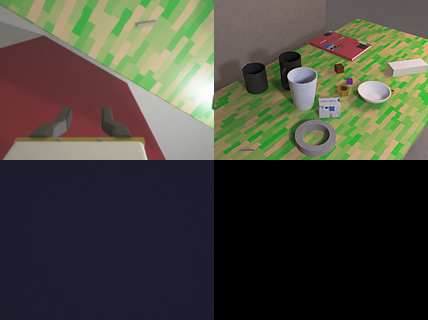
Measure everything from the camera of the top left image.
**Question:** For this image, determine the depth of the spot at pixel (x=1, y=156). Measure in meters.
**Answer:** 0.234 meters.

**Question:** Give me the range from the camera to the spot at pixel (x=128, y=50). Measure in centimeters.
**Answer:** 28.7 centimeters.

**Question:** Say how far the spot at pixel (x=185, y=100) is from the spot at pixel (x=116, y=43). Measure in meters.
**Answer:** 0.195 meters.

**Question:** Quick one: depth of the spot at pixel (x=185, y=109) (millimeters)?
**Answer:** 342 millimeters.

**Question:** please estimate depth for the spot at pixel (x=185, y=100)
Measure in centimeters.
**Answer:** 33.4 centimeters.

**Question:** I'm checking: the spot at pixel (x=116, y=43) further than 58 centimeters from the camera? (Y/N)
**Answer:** N.

